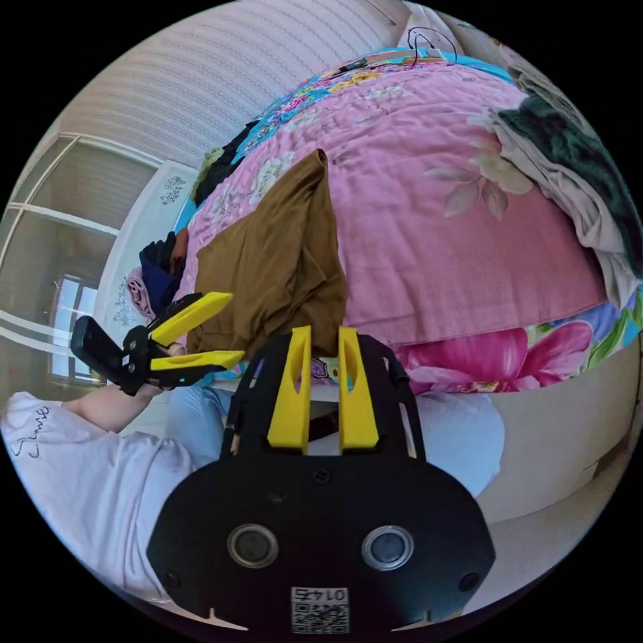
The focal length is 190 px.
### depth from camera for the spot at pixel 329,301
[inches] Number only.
8.2

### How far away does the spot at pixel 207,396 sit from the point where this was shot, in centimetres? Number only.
60.8

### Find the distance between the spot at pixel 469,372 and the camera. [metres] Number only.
0.143

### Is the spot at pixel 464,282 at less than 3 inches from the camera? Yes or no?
no

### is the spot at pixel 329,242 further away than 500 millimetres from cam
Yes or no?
no

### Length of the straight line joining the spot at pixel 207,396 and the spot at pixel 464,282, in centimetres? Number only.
78.4

